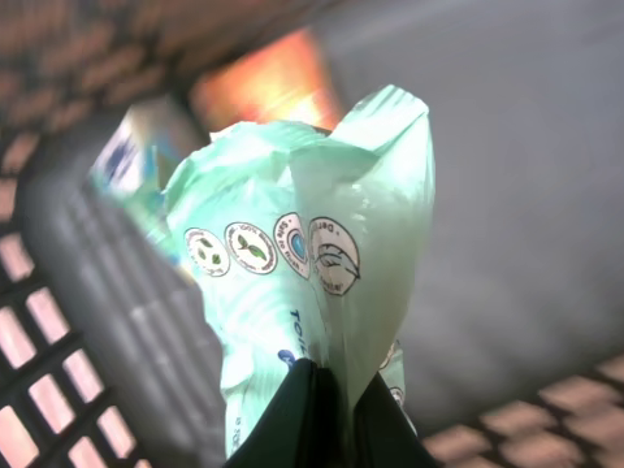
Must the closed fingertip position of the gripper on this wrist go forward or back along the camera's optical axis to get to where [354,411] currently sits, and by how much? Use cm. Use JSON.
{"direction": "back", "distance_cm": 2.2}

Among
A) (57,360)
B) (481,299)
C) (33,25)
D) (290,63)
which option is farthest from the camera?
(481,299)

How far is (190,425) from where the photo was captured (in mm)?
251

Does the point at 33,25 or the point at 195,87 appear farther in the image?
the point at 195,87

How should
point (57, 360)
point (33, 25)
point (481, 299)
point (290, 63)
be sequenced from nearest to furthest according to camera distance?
point (33, 25) → point (290, 63) → point (57, 360) → point (481, 299)

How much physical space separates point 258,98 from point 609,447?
9.03 inches

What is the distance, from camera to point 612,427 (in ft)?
0.65

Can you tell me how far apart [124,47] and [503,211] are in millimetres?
195

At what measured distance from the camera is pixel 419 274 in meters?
0.23

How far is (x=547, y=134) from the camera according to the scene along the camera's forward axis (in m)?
0.22

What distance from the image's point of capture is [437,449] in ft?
0.75

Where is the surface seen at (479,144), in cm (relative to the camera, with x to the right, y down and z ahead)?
(8.9, -4.7, 22.0)

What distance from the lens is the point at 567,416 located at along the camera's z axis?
0.21 meters

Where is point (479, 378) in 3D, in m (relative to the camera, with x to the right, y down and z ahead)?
(0.099, 0.086, 0.245)

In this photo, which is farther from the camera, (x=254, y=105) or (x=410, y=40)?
(x=410, y=40)

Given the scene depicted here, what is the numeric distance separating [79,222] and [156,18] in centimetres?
12.4

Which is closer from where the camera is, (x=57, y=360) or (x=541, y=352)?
(x=57, y=360)

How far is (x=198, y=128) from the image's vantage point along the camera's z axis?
0.20m

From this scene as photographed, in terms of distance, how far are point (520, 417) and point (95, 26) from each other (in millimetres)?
263

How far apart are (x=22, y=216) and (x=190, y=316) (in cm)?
9.5

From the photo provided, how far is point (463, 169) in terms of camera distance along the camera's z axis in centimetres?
22.2

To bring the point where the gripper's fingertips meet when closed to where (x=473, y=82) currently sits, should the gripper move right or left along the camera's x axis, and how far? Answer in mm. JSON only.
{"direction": "right", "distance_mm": 80}

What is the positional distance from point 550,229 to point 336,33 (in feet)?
0.51

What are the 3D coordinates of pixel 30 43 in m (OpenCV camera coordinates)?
(-0.086, -0.059, 0.133)

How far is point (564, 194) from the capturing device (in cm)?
22.5

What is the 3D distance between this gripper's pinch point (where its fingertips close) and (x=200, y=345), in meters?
0.16

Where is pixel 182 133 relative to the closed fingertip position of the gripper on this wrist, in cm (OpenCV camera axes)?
(-6.2, -7.9, 9.7)
